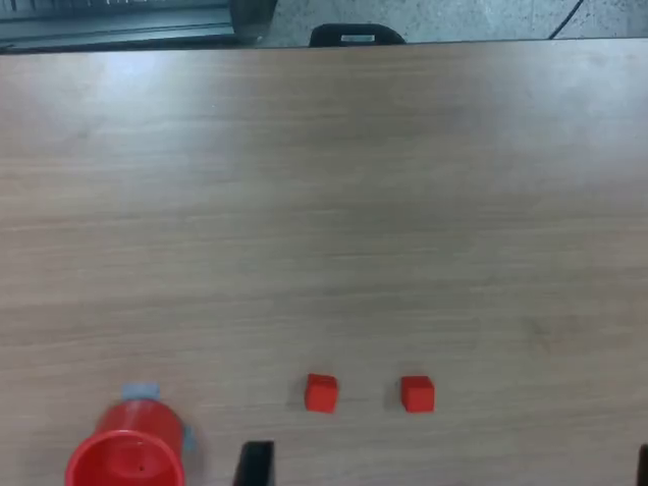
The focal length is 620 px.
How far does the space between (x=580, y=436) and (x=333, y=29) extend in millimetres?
1006

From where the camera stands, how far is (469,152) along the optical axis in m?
0.564

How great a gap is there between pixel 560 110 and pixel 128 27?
0.871 meters

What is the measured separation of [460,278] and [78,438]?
1.255ft

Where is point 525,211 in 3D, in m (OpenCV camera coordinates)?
(0.187, -0.029, 0.582)

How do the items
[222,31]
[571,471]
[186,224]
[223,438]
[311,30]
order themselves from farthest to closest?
[311,30] > [222,31] > [571,471] > [223,438] > [186,224]

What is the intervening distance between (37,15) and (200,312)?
0.842 m

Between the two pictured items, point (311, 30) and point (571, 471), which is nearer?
point (571, 471)

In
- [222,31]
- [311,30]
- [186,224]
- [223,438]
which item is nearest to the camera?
[186,224]

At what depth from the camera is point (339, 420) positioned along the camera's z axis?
0.605 m

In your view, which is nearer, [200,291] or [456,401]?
[200,291]

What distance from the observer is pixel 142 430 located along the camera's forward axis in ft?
1.669

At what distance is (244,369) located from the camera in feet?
1.908

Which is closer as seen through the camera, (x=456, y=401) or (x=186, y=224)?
(x=186, y=224)

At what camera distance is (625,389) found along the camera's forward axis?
63.5 cm

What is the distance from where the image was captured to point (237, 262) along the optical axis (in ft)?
1.835

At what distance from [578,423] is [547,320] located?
118 mm

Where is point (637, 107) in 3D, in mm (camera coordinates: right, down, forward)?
(285, -123, 574)

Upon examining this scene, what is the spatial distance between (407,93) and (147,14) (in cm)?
78.7

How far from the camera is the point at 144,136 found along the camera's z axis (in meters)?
0.526

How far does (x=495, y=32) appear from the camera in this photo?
1.530 metres

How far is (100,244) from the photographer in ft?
1.776

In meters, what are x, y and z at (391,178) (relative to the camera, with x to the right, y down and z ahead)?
(0.061, -0.058, 0.560)
